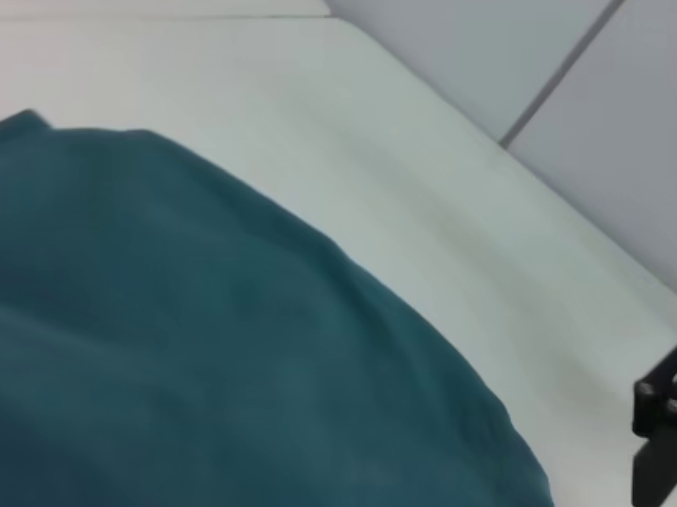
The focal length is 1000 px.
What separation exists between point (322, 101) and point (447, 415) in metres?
0.354

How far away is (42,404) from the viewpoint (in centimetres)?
23.7

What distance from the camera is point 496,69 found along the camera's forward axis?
80.6 centimetres

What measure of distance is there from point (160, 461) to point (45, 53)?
1.034ft

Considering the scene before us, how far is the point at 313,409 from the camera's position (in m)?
0.301

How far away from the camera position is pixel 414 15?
32.50 inches

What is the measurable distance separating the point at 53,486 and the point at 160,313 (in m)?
0.093

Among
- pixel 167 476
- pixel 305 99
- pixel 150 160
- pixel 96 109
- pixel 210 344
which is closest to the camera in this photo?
pixel 167 476

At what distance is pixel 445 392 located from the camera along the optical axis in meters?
0.366

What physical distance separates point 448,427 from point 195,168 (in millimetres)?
144

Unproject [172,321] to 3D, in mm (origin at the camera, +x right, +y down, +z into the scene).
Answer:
(-51, 21, 309)

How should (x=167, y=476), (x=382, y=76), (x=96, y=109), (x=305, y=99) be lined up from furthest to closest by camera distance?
1. (x=382, y=76)
2. (x=305, y=99)
3. (x=96, y=109)
4. (x=167, y=476)

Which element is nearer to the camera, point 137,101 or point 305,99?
point 137,101

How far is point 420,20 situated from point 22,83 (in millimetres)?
432

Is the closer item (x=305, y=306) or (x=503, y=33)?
(x=305, y=306)

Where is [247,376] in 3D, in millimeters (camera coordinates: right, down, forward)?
(-27, 36, 296)

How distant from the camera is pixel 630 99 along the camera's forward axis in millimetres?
764

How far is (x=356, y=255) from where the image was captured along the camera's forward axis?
52.4 cm

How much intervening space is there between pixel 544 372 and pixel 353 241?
12.7 centimetres

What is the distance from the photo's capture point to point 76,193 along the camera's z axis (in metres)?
0.351

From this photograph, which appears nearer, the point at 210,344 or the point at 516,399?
the point at 210,344

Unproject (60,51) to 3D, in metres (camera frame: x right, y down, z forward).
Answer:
(-0.140, -0.102, 0.511)

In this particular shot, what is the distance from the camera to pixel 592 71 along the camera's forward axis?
0.771m
